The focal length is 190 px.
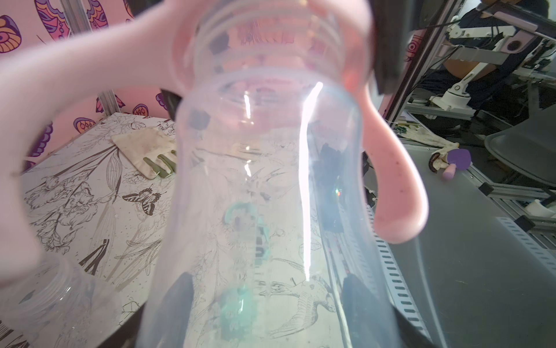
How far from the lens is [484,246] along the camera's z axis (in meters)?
0.443

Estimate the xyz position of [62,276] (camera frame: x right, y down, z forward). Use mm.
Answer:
(-202, 97, 191)

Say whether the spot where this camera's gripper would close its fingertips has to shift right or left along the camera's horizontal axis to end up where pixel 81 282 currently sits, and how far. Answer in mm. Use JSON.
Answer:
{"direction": "left", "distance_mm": 198}

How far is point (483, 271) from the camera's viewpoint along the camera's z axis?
0.398 metres

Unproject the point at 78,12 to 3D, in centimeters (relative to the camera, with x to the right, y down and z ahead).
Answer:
(-53.7, -41.7, 54.9)

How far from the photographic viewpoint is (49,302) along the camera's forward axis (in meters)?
0.179

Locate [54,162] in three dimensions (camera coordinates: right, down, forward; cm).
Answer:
(-53.9, -1.8, 49.0)

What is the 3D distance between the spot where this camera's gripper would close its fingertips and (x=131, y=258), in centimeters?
35.8

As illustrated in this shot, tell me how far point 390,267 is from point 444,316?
0.095m

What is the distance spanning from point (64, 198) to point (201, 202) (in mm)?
547

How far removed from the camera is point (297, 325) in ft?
0.197

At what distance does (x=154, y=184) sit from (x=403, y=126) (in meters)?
0.963

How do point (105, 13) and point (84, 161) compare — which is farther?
point (105, 13)

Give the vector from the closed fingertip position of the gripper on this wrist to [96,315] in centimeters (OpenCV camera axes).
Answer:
(-24.7, 14.5, 18.3)

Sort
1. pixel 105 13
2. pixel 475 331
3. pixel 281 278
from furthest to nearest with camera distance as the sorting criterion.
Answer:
1. pixel 105 13
2. pixel 475 331
3. pixel 281 278

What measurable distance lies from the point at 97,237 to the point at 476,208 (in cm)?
90.6

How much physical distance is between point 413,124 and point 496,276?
64.0 cm

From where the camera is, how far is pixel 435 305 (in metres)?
0.339

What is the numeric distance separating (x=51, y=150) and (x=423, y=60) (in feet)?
3.277

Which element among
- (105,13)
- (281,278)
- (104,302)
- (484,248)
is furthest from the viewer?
(105,13)

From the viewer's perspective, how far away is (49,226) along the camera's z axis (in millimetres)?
368

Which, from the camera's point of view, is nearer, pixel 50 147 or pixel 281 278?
pixel 281 278

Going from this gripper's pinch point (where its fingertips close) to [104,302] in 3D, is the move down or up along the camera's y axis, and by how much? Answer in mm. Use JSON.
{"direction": "down", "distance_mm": 134}

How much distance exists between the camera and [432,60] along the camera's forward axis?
18.68 inches

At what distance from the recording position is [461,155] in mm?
624

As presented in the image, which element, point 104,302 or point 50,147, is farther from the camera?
point 50,147

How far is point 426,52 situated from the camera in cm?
46.5
